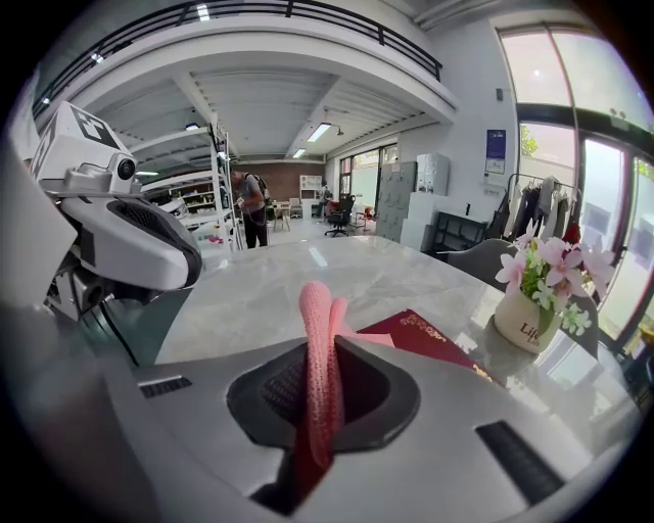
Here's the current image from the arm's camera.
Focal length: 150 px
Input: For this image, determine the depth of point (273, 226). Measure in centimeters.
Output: about 493.2cm
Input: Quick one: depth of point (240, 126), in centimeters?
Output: about 264.5cm
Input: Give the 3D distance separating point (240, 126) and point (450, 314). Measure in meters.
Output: about 4.654m
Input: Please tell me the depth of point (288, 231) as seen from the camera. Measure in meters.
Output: about 4.554m
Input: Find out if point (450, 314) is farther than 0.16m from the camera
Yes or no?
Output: yes
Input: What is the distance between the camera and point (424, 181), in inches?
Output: about 88.5in
